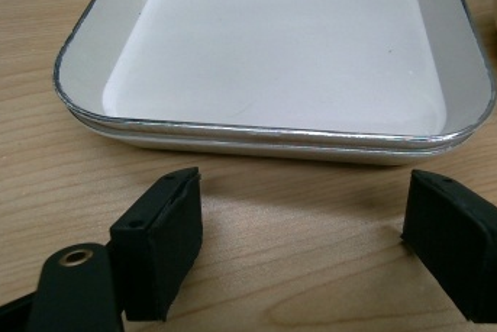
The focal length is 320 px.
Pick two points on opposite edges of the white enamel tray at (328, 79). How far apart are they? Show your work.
Real size ~ 14.8 cm
Edge pixels: (55, 80), (493, 80)
Apparent size = 493 - 55 = 438 px
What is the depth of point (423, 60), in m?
0.139
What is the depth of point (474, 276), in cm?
6.5
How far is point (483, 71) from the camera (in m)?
0.110
